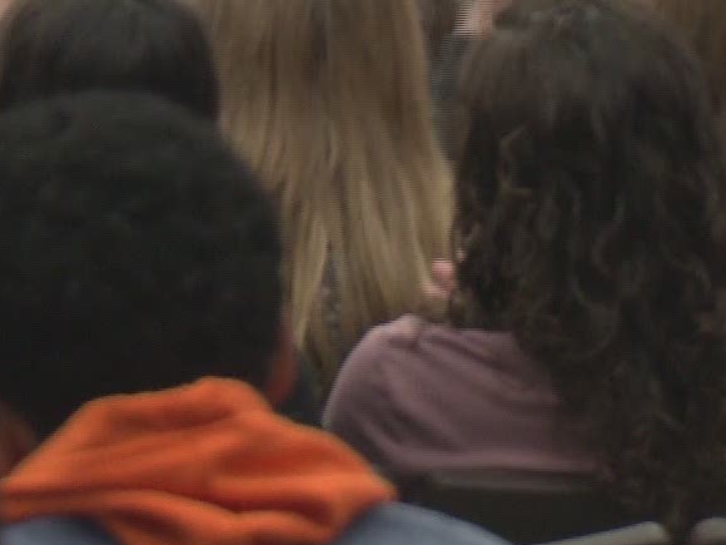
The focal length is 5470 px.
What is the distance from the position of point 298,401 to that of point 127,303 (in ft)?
3.22

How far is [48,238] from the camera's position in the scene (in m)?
3.00

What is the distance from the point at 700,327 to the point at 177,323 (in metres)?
1.53

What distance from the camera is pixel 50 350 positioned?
3.02 meters

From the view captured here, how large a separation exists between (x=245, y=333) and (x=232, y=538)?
40cm

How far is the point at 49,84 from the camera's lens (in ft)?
14.7

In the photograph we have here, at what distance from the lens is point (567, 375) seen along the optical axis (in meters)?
4.50

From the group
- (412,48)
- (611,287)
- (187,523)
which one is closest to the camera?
(187,523)

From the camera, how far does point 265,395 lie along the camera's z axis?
3298mm

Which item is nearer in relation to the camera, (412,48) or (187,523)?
(187,523)

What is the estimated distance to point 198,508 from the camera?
2.73 meters

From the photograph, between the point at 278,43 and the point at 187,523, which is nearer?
the point at 187,523

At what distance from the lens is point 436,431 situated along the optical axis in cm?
455

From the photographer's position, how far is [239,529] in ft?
8.89

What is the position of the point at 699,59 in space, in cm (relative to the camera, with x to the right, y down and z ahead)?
(32, -20, 523)

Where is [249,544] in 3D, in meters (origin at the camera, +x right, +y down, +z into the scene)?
(-0.06, 0.13, 2.71)

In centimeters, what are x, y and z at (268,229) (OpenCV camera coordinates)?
(-5, -2, 315)

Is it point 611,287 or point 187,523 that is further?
point 611,287

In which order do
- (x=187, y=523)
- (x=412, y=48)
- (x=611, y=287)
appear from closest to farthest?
(x=187, y=523) → (x=611, y=287) → (x=412, y=48)

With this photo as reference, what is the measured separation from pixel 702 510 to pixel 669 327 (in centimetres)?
17

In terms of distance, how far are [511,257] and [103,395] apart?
1.50m

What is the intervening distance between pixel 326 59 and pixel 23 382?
7.18 feet

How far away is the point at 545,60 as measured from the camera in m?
4.52
